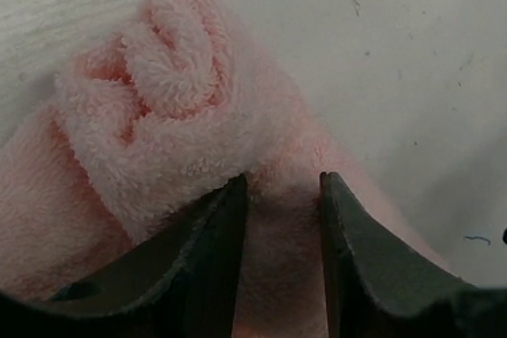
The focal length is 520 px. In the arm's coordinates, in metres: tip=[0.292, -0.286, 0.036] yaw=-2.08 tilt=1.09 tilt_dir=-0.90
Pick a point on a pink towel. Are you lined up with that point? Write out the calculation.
Pink towel: at (176, 105)
Going straight down, the gripper lands at: (277, 181)
Offset right in the image ≈ -0.036 m
Offset up in the image ≈ 0.019 m
Image right, in the arm's axes = (cos(yaw), sin(yaw)) = (cos(-2.08), sin(-2.08)) = (-0.487, -0.873)
Image up, in the arm's axes = (-sin(yaw), cos(yaw)) = (0.873, -0.487)
Move = offset right · image right + offset up · image up = -0.036 · (-0.487, -0.873) + 0.019 · (0.873, -0.487) = (0.034, 0.022) m
Target = tip + move = (0.292, -0.286) + (0.034, 0.022) = (0.326, -0.264) m
Length of the move = √(0.034² + 0.022²) = 0.040 m
Lined up (within 0.02 m)? 0.040 ≥ 0.02, so no
